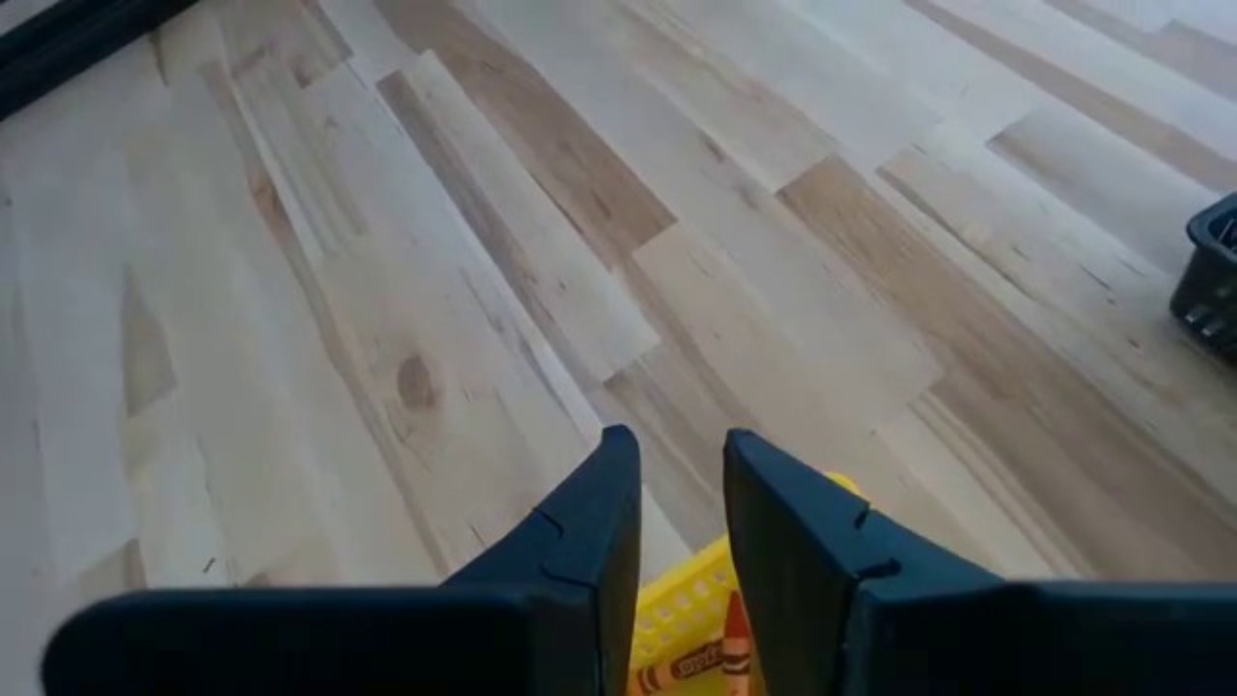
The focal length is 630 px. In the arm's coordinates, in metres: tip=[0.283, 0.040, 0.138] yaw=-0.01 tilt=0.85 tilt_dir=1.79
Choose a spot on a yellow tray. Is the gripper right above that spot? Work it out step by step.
Yellow tray: pixel (681, 602)
Spot straight below the gripper: (758, 566)
Error right in the picture ~ -0.022 m
Error up in the picture ~ -0.015 m
Picture right, in the arm's axes = (cos(yaw), sin(yaw)) = (cos(-0.01), sin(-0.01)) = (1.000, -0.010)
Picture up, in the arm's axes = (-sin(yaw), cos(yaw)) = (0.010, 1.000)
Move = error right * picture right + error up * picture up = -0.022 * (1.000, -0.010) + (-0.015) * (0.010, 1.000) = (-0.022, -0.015) m
New position = tip + move = (0.283, 0.040) + (-0.022, -0.015) = (0.261, 0.025) m
Distance to move = sqrt((-0.022)**2 + (-0.015)**2) = 0.027 m
Lined up (within 0.02 m)? 0.027 >= 0.02, so no
